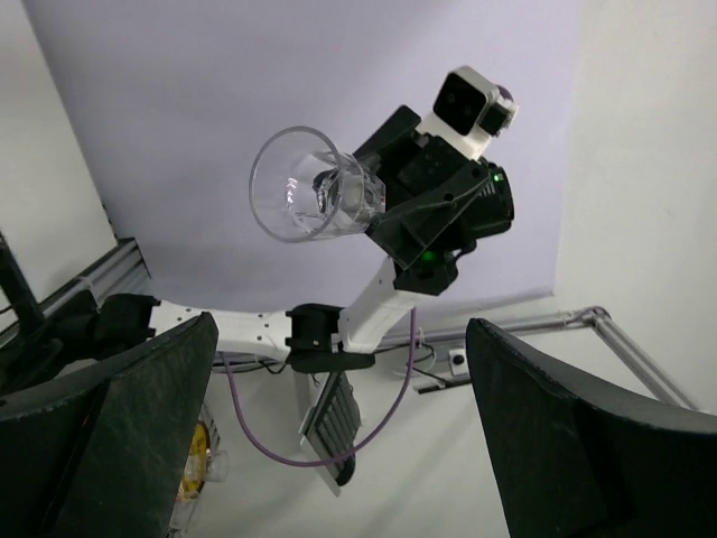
If I'm looking through this camera, how far away is pixel column 378, row 35? Use a full sentence.
Answer: From the viewpoint of this photo, pixel column 378, row 35 is 73.0 centimeters away.
Tell which is farther away: pixel column 68, row 433 or pixel column 297, row 27. Use a full sentence.
Answer: Given pixel column 68, row 433 and pixel column 297, row 27, the farther one from the lens is pixel column 297, row 27.
I'd like the distance from the camera to pixel column 39, row 112. Use a full sentence.
Answer: Pixel column 39, row 112 lies at roughly 66.0 centimeters from the camera.
please estimate depth for pixel column 486, row 63
Use a full sentence.
Answer: Along the camera's viewing axis, pixel column 486, row 63 is 75.7 centimeters out.
Can you tell me which is farther away, pixel column 309, row 450 or pixel column 366, row 346? Use a full sentence.
Answer: Of pixel column 309, row 450 and pixel column 366, row 346, the camera is farther from pixel column 309, row 450.
